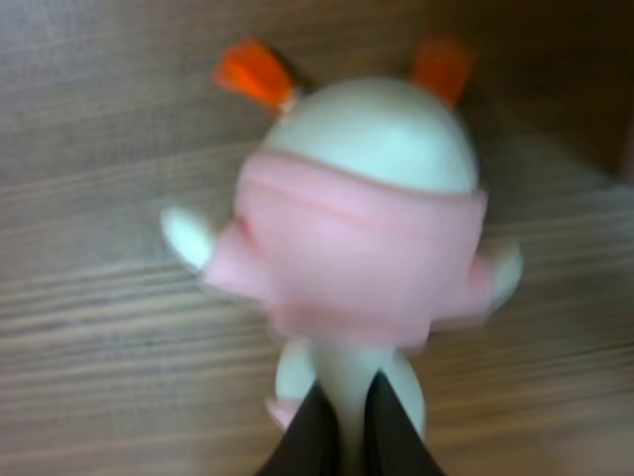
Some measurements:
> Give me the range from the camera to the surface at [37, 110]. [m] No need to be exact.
I'd say 0.12 m.
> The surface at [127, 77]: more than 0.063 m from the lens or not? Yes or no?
Yes
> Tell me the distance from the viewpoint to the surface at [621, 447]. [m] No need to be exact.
0.21 m, roughly.
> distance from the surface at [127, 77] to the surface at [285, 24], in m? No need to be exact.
Somewhere around 0.04 m.
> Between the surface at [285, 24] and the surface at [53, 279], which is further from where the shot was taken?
the surface at [53, 279]
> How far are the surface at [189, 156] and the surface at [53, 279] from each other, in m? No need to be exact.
~0.06 m
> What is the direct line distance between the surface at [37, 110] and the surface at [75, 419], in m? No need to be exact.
Approximately 0.12 m.
